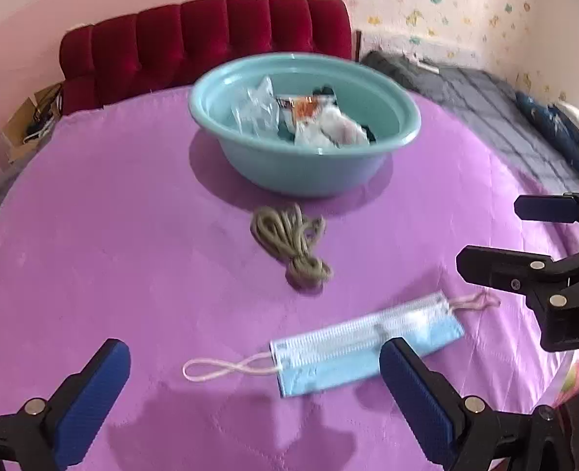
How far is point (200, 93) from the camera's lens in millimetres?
311

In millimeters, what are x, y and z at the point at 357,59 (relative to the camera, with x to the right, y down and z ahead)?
(370, -900, 1329)

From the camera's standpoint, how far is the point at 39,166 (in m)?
0.350

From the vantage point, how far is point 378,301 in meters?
0.262

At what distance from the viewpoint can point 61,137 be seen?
39.5 centimetres

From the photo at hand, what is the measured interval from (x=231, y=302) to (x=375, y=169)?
0.651 feet

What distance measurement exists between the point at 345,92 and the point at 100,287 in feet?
1.323

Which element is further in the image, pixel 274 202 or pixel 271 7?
pixel 271 7

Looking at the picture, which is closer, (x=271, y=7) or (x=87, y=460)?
(x=87, y=460)

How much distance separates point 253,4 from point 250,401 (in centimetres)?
129.2

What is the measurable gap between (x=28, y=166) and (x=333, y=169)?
472mm

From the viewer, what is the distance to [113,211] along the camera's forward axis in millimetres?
306

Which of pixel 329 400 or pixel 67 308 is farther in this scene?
pixel 67 308

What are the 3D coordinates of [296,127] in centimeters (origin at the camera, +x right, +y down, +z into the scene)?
(1.1, -14.0, 37.3)

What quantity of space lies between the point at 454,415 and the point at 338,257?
22.7 cm

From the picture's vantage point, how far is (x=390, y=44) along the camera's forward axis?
1273mm

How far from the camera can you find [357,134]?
29.6cm

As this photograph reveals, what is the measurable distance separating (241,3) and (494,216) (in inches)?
45.76

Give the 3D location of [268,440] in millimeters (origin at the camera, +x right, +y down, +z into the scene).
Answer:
(-11, 148, 183)

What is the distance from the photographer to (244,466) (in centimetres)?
16.8

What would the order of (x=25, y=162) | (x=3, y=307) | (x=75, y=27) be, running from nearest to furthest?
1. (x=3, y=307)
2. (x=25, y=162)
3. (x=75, y=27)

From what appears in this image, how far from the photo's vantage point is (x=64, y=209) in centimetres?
30.2

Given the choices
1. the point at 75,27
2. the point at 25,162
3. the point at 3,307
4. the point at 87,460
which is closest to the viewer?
the point at 87,460
